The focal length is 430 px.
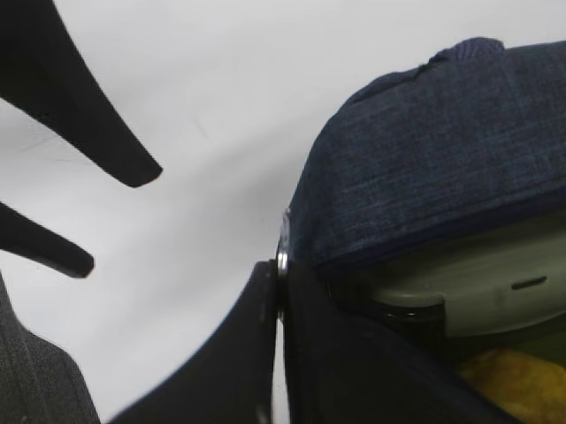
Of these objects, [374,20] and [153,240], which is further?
[374,20]

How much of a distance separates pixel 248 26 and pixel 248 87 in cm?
9.6

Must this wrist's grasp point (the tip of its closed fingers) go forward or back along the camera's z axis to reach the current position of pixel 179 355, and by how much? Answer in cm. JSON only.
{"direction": "forward", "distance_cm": 16.8}

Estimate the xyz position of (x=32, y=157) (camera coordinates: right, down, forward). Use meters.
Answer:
(-0.220, -0.033, 0.381)

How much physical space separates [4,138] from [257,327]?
1.326 ft

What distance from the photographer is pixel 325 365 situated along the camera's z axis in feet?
0.233

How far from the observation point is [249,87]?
0.425 meters

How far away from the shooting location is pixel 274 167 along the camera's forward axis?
1.219 ft

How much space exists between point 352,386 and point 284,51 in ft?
1.403

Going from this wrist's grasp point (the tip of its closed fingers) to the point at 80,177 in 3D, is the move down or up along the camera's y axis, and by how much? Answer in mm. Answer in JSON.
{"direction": "up", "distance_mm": 40}

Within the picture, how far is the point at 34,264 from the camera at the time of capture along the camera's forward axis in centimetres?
32.7

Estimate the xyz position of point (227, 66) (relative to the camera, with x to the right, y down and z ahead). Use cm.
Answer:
(-5.8, -13.1, 44.2)

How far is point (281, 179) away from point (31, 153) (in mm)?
222

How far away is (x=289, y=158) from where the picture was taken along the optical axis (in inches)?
14.83

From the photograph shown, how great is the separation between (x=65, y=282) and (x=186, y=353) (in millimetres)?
107

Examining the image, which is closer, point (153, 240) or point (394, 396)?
point (394, 396)

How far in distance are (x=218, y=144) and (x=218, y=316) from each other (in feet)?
0.511

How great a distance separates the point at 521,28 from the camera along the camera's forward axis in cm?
46.4

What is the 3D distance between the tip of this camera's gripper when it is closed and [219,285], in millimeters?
202

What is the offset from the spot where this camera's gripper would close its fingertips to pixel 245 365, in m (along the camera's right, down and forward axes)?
(-0.005, 0.002, -0.050)

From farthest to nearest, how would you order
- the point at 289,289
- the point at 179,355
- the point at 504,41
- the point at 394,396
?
the point at 504,41 → the point at 179,355 → the point at 289,289 → the point at 394,396

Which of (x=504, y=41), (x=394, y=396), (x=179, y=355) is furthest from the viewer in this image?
(x=504, y=41)

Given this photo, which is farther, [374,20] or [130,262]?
[374,20]

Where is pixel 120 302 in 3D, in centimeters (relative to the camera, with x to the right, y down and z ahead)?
(-11.6, 7.6, 30.9)

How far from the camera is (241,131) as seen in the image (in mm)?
395

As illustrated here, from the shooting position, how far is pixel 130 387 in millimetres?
278

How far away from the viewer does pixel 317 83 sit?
1.399ft
